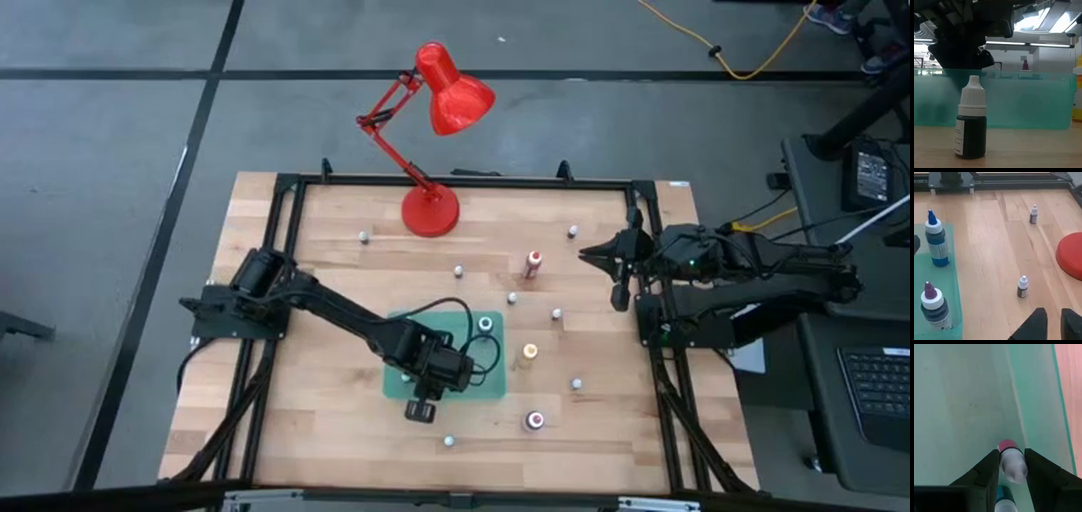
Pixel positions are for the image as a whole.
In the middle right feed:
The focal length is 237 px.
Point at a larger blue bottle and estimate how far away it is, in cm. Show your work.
Pixel: (936, 236)
Opposite edges: (930, 209), (942, 267)
Size in pixels = √((942 - 930)² + (267 - 209)²) = 59 px
True size ≈ 11.5 cm
Depth = focal length · true size / size in pixels = 237 · 11.5 / 59 = 46.2 cm
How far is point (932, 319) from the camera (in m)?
0.325
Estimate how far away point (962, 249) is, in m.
0.520
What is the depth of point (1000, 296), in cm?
44.3
